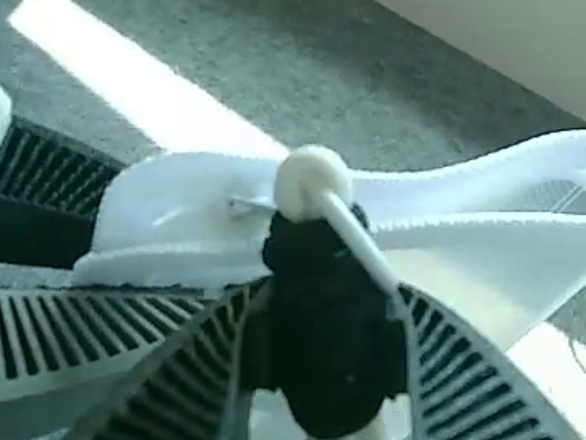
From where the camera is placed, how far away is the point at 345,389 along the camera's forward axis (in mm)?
115

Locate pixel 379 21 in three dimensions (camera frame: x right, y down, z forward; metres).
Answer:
(0.069, -0.160, 0.575)

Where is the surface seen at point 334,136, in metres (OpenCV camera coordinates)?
(0.026, -0.054, 0.471)

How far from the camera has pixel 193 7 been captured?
0.543 meters

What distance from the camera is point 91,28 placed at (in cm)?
50.4

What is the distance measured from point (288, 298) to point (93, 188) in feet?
0.244

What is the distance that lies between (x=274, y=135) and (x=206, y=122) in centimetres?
4.3

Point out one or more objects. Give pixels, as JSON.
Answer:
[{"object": "pouch", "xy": [505, 211]}]

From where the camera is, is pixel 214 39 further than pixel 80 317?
Yes

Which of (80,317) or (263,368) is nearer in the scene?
(263,368)

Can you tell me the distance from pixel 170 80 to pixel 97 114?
56 millimetres

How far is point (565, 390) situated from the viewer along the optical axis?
369 millimetres

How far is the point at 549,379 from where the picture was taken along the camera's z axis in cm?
37.2

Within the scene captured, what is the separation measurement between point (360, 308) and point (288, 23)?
0.465 metres

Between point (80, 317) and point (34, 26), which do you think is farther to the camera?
point (34, 26)

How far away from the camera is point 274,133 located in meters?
0.464

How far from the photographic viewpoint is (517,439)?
0.086 meters

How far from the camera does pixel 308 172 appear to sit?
0.397ft
